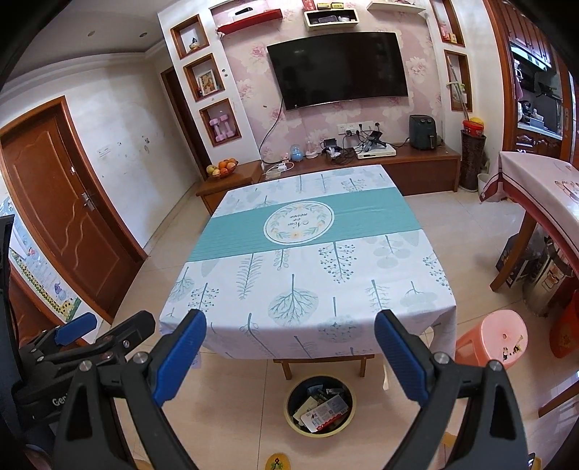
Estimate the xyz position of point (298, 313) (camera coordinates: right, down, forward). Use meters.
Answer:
(0.016, 0.119, 0.399)

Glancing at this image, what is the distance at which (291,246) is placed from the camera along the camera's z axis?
54.7cm

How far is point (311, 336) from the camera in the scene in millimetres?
388

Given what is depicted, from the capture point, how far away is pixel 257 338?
0.418 meters

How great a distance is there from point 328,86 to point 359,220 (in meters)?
1.493

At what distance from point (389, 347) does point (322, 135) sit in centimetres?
196.5

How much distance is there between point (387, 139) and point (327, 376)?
193.6 cm

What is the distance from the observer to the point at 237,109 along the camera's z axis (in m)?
1.520

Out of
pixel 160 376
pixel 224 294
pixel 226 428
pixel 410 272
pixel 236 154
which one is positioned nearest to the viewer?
pixel 160 376

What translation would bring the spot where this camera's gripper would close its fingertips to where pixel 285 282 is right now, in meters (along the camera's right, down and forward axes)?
(-0.012, 0.035, 0.334)

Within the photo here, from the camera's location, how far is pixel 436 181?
153.7 cm

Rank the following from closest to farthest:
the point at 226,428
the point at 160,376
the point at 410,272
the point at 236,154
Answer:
the point at 160,376 < the point at 410,272 < the point at 226,428 < the point at 236,154

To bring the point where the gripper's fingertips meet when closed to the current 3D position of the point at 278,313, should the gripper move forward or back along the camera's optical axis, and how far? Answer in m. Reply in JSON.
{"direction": "forward", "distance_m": 0.280}

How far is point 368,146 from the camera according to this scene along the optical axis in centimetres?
155.2

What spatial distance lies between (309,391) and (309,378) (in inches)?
3.87

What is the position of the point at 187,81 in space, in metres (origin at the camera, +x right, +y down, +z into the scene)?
(-0.854, -1.386, 1.296)

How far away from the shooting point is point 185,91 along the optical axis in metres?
1.358

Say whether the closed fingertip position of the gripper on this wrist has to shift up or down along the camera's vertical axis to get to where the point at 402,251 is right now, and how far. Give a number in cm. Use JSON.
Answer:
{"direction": "up", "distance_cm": 3.0}

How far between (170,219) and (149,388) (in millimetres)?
2897

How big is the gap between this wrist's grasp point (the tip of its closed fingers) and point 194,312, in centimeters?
5.7

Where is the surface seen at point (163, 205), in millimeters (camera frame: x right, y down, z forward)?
(-1614, -559, 2460)

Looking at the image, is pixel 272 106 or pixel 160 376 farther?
pixel 272 106

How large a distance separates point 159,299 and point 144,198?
135.2 cm

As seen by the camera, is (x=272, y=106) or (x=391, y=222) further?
(x=272, y=106)

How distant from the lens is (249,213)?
2.393 ft

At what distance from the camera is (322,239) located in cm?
53.5
